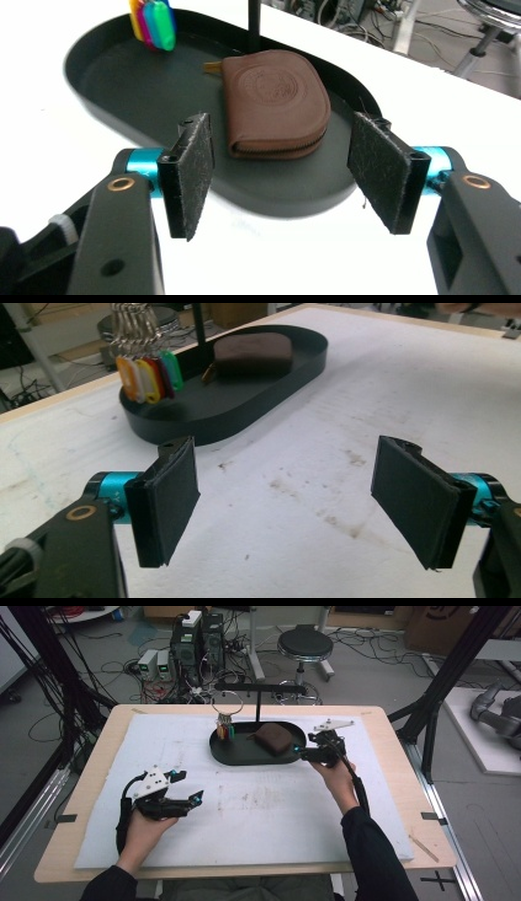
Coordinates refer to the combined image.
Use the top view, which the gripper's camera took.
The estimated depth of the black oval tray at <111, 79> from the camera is 26.9 centimeters.
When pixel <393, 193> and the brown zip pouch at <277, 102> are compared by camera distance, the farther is the brown zip pouch at <277, 102>.
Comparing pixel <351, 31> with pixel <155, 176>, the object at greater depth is pixel <351, 31>.
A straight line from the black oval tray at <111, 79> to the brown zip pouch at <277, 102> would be 17.6 centimeters long.
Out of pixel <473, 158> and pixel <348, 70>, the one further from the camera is pixel <348, 70>.
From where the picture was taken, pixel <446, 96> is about 27.1 centimeters away.
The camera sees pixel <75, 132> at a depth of 22.9 centimeters.
